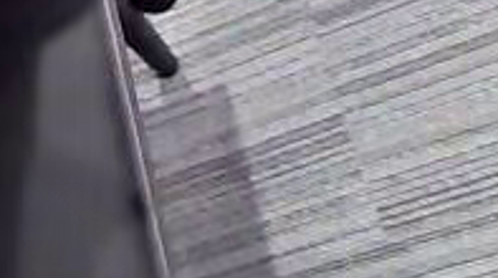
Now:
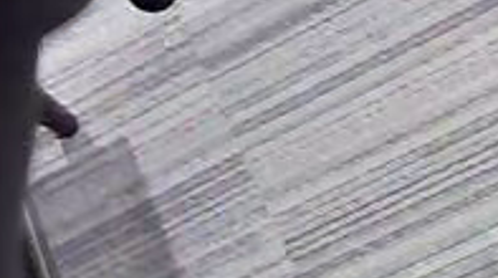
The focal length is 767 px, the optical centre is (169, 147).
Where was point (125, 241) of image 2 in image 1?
[211, 188]
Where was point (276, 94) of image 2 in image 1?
[388, 58]
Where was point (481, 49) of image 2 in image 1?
out of view
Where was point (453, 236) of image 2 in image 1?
out of view
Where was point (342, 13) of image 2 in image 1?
out of view
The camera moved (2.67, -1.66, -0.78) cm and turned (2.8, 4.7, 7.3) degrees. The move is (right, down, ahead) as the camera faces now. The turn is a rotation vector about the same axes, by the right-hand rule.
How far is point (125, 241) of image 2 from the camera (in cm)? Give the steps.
In image 1: (211, 188)
Lens distortion: small
Without the rotation = (211, 188) rotated by (-2.8, -4.7, -7.3) degrees = (156, 224)
Parallax in x = 156 - 125 = 31 px
Pixels from centre = 156 - 169 = -13 px
Depth = (focal length · move right - pixels from centre · move ahead) / parallax = (767 · 2.67 - (-13) · (-0.78)) / 31 = (2047.89 - 10.14) / 31 = 2037.75 / 31 = 65.7 cm
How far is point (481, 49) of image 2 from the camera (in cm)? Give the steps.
In image 1: out of view, so can't triangulate
Depth ≈ 61.5 cm
